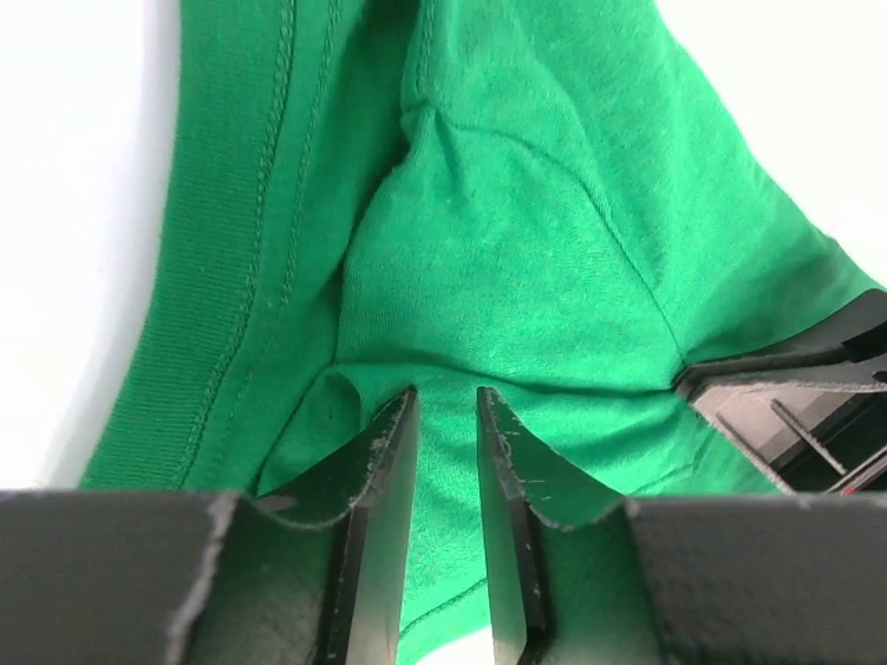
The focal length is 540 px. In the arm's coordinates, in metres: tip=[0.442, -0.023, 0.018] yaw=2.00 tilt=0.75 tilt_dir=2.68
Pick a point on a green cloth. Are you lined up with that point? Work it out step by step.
Green cloth: at (451, 197)
Spot straight below the gripper: (439, 399)
Error right in the picture ≈ 0.000 m
Error up in the picture ≈ 0.056 m
Picture right, in the arm's axes = (cos(yaw), sin(yaw)) = (cos(2.00), sin(2.00)) = (-0.416, 0.909)
Picture up, in the arm's axes = (-sin(yaw), cos(yaw)) = (-0.909, -0.416)
Move = error right × picture right + error up × picture up = 0.000 × (-0.416, 0.909) + 0.056 × (-0.909, -0.416) = (-0.051, -0.023) m
Target = tip + move = (0.442, -0.023) + (-0.051, -0.023) = (0.391, -0.046) m
Length of the move = √((-0.051)² + (-0.023)²) = 0.056 m
Lined up (within 0.02 m)? 0.056 ≥ 0.02, so no
